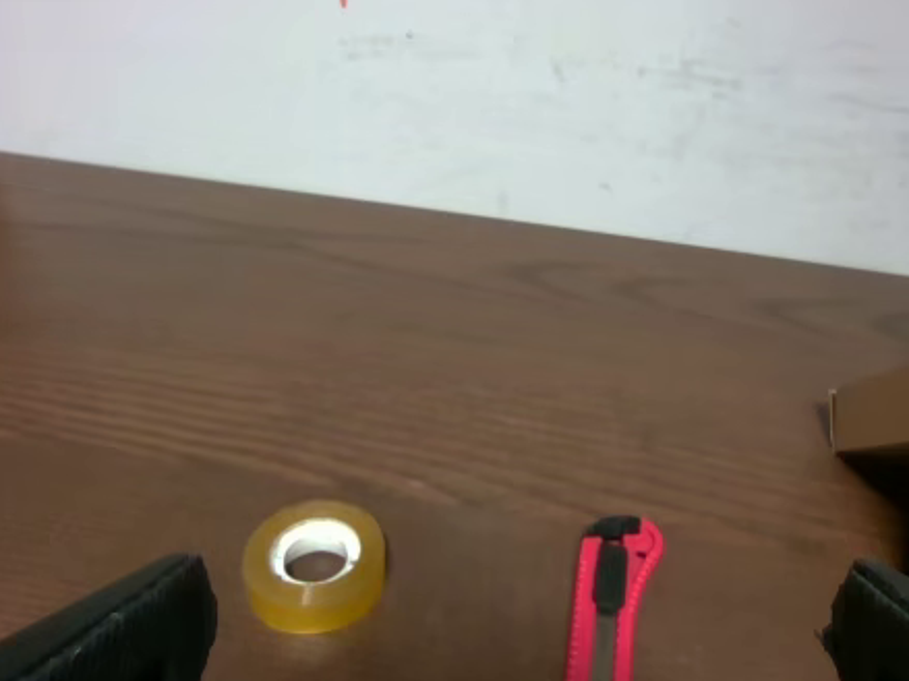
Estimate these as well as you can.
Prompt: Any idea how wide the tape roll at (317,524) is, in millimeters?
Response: ~55mm

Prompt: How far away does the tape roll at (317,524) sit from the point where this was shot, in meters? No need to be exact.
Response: ~0.29m

